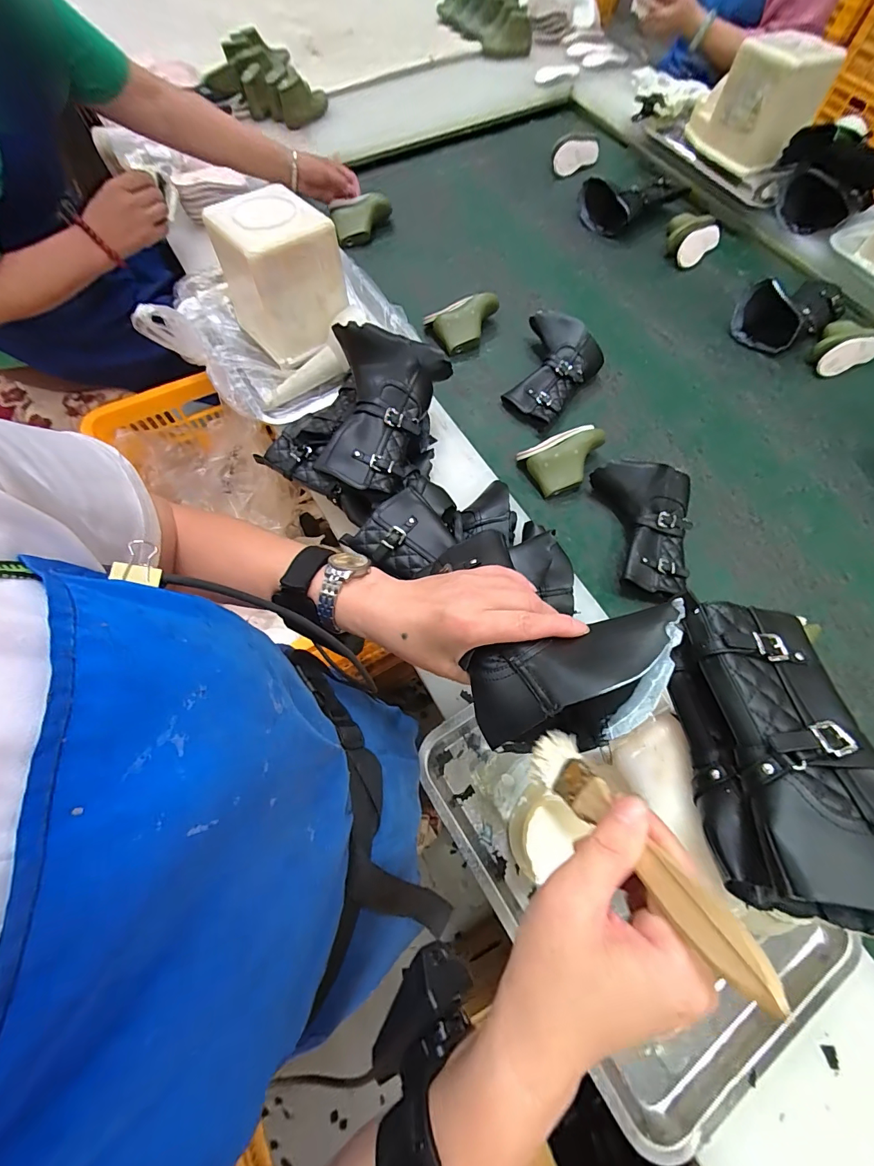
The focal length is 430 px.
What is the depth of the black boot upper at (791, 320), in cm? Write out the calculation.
Edges: (731, 317), (838, 317)
True span across the view ≈ 19.7 cm
Apparent span = 838 - 731 = 107 px
Depth = focal length × true span / apparent span = 430 × 19.7 / 107 = 79.2 cm
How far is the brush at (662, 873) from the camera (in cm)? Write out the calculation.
Edges: (541, 739), (788, 1017)
True span across the view ≈ 16.9 cm
Apparent span = √((788 - 541)² + (1017 - 739)²) = 372 px
Depth = focal length × true span / apparent span = 430 × 16.9 / 372 = 19.5 cm
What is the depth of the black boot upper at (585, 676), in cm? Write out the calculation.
Edges: (470, 693), (681, 642)
True span across the view ≈ 13.4 cm
Apparent span = √((681 - 470)² + (693 - 642)²) = 217 px
Depth = focal length × true span / apparent span = 430 × 13.4 / 217 = 26.6 cm
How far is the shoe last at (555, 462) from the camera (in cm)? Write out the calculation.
Edges: (526, 475), (605, 436)
True span across the view ≈ 13.6 cm
Apparent span = √((605 - 526)² + (475 - 436)²) = 88 px
Depth = focal length × true span / apparent span = 430 × 13.6 / 88 = 66.5 cm
